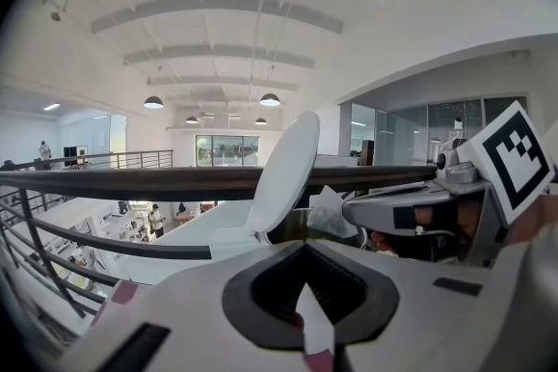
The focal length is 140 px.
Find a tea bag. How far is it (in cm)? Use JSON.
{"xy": [326, 207], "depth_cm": 16.0}
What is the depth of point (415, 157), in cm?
316.0
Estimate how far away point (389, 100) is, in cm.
337.3
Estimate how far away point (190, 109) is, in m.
4.96
